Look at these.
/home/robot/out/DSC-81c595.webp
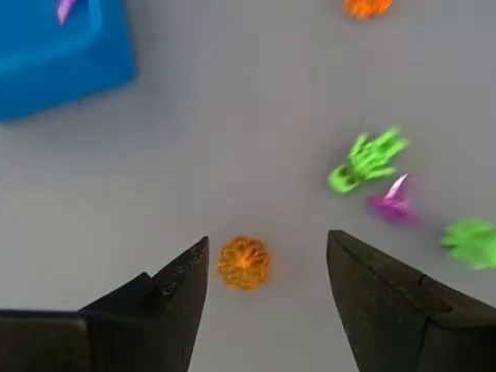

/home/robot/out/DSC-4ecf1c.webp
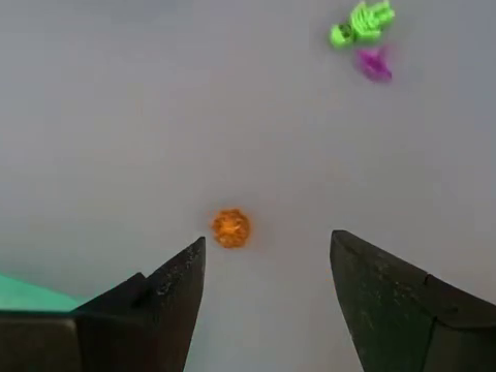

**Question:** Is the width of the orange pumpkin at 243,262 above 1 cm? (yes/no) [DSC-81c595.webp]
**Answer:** yes

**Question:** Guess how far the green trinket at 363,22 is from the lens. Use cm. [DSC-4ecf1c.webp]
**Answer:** approx. 18.2 cm

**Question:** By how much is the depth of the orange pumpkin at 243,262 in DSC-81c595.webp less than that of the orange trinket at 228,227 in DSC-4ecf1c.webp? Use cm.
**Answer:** 5.0 cm

